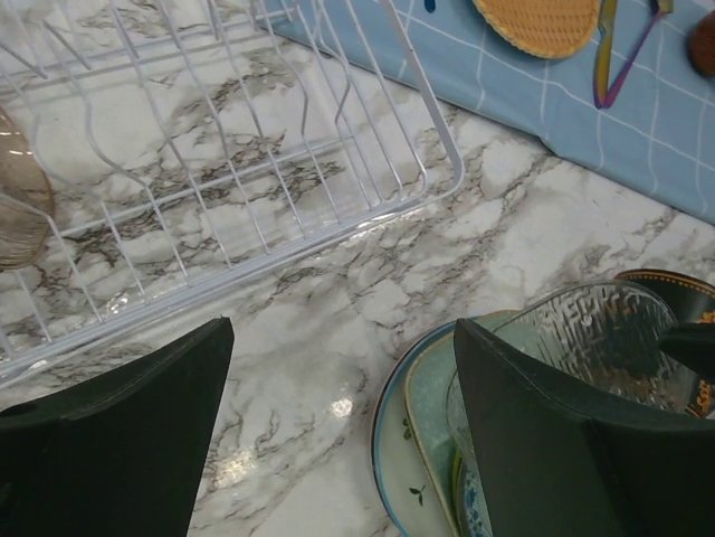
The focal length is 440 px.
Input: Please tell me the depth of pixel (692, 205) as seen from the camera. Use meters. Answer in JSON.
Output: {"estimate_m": 0.515}
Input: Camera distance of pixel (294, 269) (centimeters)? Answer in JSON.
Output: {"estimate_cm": 35.2}
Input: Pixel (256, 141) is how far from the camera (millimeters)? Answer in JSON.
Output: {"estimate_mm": 352}
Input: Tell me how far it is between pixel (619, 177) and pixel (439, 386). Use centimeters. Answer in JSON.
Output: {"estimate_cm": 33.4}
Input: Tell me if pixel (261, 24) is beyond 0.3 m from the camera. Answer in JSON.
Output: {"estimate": true}
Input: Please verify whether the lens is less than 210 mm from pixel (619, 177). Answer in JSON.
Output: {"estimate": false}
